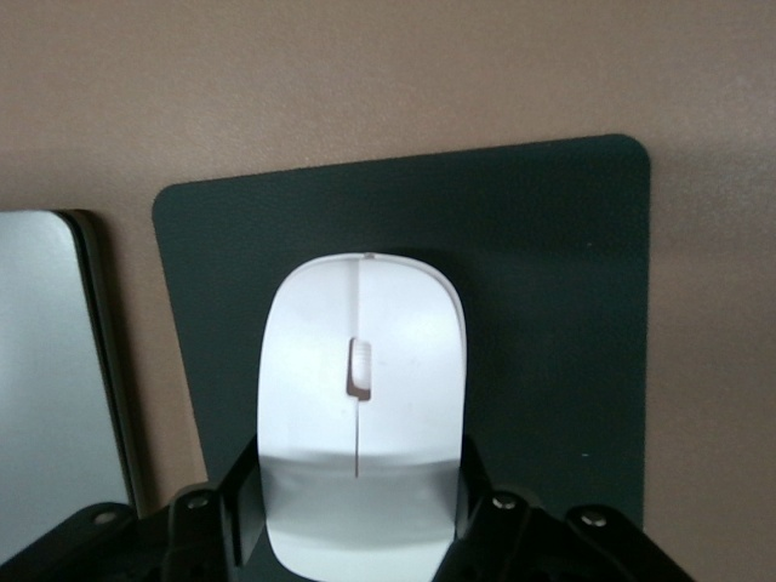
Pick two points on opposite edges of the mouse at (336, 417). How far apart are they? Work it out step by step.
Real size ≈ 5.4 cm
Opposite edges: (257, 417), (462, 417)
Apparent size = 462 - 257 = 205 px
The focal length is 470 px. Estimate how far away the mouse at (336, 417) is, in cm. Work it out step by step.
Distance = focal length × real size / apparent size = 470 × 5.4 / 205 = 12.4 cm
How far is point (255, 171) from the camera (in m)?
0.156
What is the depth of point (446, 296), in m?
0.120
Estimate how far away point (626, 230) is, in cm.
14.7
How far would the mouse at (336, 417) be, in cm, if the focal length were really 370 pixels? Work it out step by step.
Distance = focal length × real size / apparent size = 370 × 5.4 / 205 = 9.7 cm
